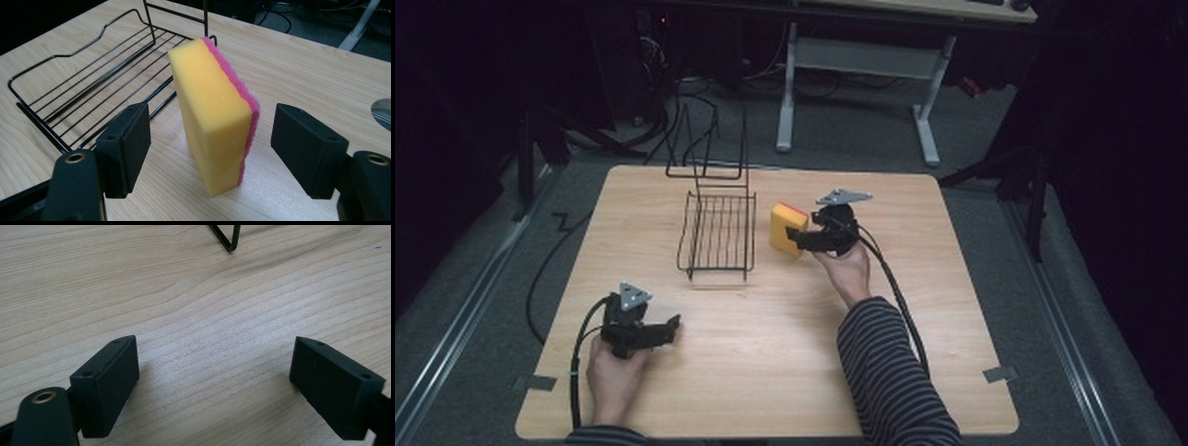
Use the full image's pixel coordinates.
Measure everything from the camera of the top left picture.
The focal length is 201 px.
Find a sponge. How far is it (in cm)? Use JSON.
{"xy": [212, 114], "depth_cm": 9.5}
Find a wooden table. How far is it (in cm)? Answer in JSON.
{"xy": [299, 69], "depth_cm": 26.0}
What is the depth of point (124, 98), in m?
0.26
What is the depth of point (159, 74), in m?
0.28
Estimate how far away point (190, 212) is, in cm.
16.8
